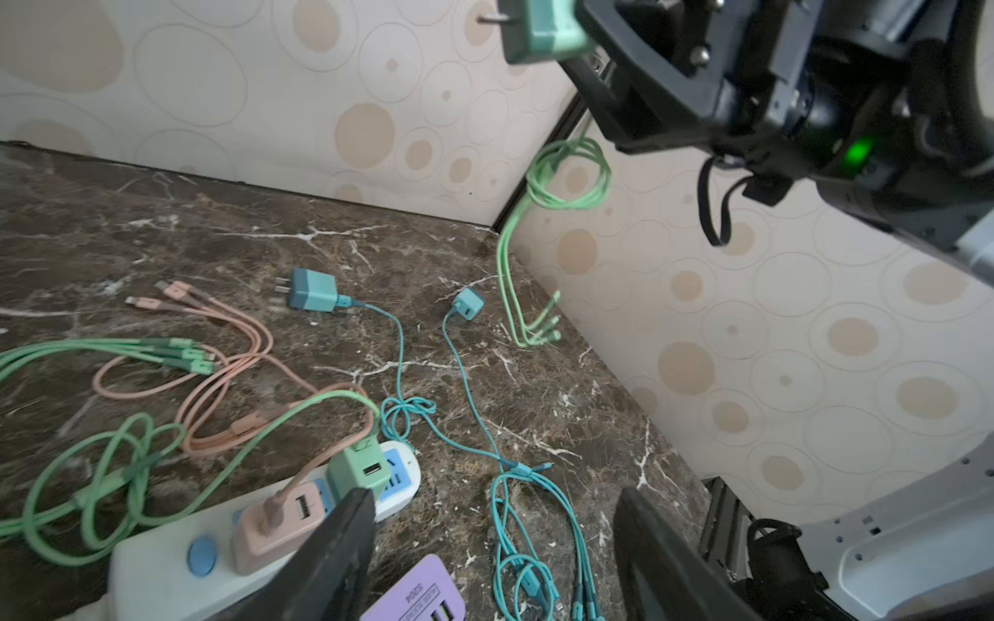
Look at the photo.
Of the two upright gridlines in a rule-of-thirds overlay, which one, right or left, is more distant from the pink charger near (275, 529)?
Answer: Right.
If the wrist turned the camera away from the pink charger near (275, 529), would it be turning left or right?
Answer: Right.
